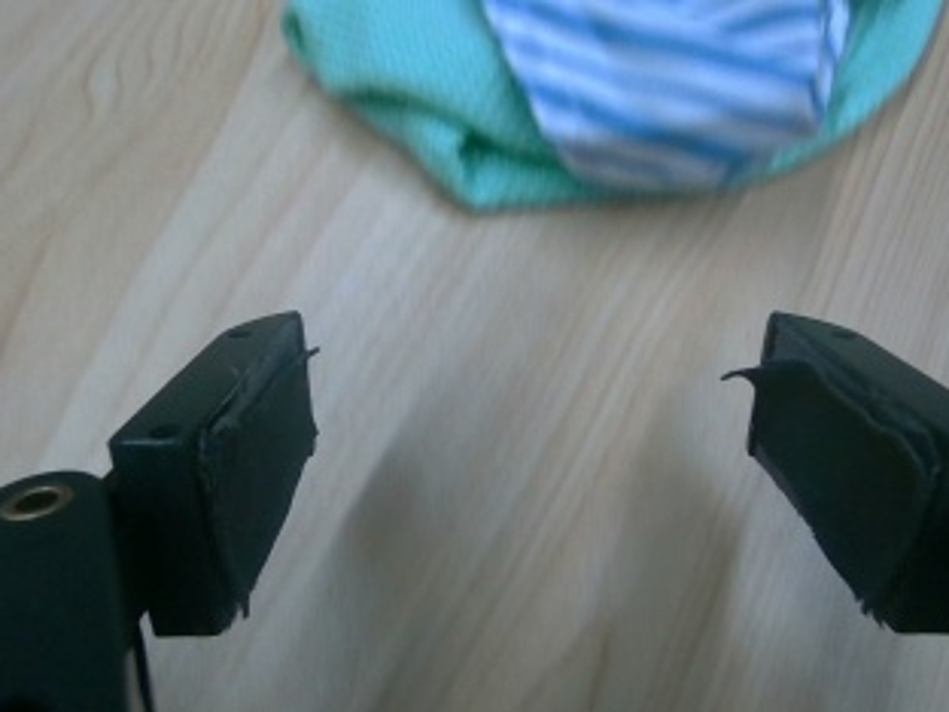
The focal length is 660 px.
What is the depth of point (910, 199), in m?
0.136
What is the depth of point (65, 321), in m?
0.132
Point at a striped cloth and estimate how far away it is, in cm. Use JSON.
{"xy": [676, 86], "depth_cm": 11.9}
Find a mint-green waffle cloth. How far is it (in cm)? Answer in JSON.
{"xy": [403, 59], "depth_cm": 13.2}
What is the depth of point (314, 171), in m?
0.145
